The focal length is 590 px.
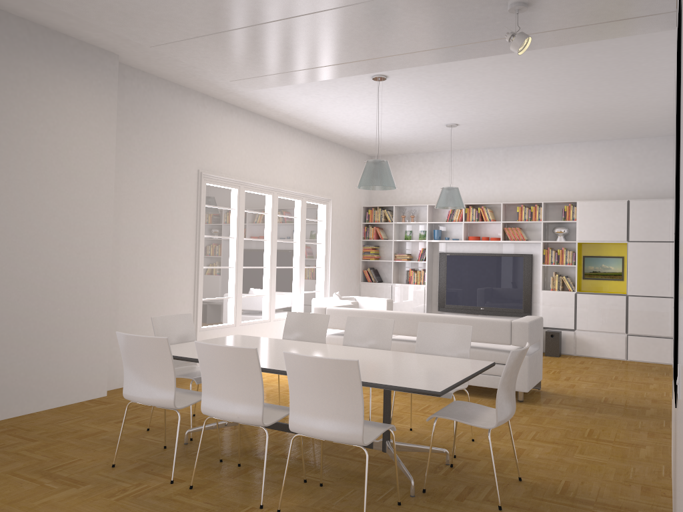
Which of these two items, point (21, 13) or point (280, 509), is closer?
point (280, 509)

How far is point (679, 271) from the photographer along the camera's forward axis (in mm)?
2249

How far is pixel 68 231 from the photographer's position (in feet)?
18.4

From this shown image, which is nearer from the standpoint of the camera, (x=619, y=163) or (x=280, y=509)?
(x=280, y=509)

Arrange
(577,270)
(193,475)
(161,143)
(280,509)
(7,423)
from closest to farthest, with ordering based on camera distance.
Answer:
(280,509), (193,475), (7,423), (161,143), (577,270)

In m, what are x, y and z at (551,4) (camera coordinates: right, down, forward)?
(1.51, -1.72, 4.25)

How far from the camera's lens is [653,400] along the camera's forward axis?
21.1 ft

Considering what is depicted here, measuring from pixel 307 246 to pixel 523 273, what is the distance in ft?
12.2

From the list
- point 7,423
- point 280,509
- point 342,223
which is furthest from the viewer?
point 342,223

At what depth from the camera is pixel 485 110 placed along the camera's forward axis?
796 centimetres

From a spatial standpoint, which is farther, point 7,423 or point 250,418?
point 7,423

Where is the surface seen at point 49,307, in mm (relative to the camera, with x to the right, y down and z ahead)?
(-2688, 590, 5446)

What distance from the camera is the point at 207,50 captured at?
5391 millimetres

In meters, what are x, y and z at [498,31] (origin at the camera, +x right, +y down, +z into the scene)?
(1.27, -1.72, 4.77)

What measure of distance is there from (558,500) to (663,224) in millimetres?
6595

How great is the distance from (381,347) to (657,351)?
5.78 meters

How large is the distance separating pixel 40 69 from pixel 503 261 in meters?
7.63

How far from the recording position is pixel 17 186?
16.9 feet

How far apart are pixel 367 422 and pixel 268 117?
6.04 m

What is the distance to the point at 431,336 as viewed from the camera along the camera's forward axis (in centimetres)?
503

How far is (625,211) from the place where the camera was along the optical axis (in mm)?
9149

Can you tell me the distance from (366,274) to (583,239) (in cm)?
394

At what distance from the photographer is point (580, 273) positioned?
972 cm
